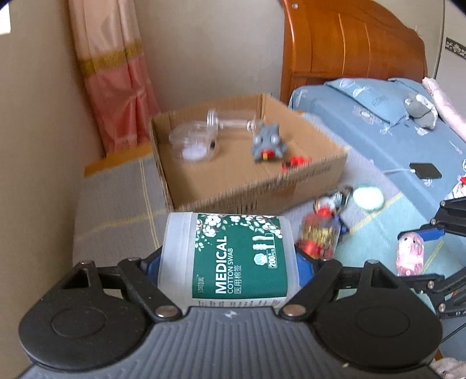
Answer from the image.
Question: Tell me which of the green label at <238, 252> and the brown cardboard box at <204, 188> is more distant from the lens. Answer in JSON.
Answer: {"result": "brown cardboard box"}

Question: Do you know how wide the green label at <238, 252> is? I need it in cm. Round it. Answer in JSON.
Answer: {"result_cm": 5}

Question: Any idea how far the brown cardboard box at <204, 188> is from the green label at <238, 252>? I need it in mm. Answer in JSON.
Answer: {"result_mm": 202}

